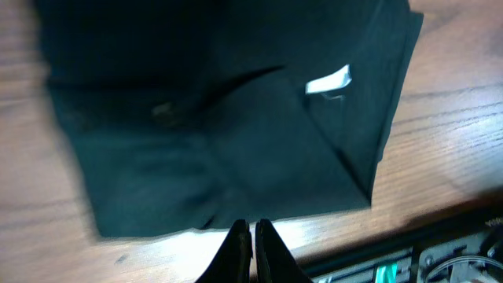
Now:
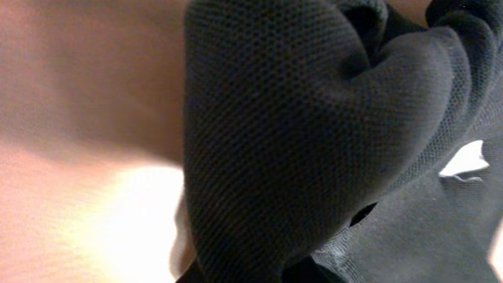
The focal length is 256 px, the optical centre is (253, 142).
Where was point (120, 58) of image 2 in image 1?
out of view
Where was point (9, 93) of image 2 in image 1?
out of view
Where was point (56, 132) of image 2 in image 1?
out of view
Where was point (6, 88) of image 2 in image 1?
out of view
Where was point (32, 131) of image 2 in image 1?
out of view
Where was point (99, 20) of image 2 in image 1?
out of view
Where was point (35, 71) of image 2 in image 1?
out of view
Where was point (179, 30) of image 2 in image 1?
out of view
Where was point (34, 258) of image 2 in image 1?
out of view
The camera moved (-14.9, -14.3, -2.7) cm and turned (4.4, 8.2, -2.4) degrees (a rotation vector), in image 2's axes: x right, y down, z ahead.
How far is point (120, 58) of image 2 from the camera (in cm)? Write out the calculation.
Same point in image 1: out of view, so can't triangulate
Depth by eye ~ 9.4 cm
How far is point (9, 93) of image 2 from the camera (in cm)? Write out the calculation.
Same point in image 1: out of view, so can't triangulate
Depth by eye ~ 8.7 cm
